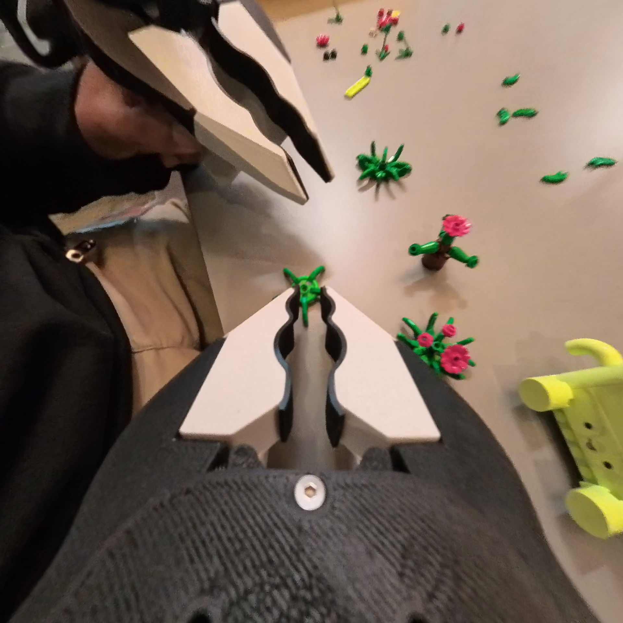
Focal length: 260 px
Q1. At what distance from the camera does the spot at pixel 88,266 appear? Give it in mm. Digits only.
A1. 227

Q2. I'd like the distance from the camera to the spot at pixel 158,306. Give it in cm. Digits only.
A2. 22.6

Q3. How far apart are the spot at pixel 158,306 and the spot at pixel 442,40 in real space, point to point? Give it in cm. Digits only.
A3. 40.5

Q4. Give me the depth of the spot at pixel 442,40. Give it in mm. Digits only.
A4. 285

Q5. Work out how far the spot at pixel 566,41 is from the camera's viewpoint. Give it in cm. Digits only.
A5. 27.1

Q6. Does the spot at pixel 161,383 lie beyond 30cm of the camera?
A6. No.

